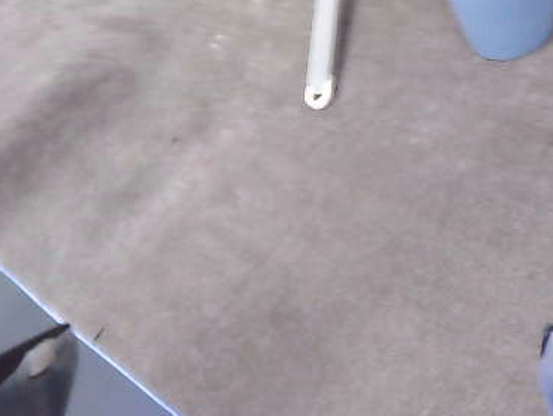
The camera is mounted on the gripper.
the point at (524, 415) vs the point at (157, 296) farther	The point at (157, 296)
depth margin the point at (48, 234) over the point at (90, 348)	7.0 cm
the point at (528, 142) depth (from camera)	39.7 cm
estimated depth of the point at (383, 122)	45.1 cm
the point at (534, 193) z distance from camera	37.9 cm
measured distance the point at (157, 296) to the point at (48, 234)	12.6 cm
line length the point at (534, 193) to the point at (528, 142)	3.6 cm
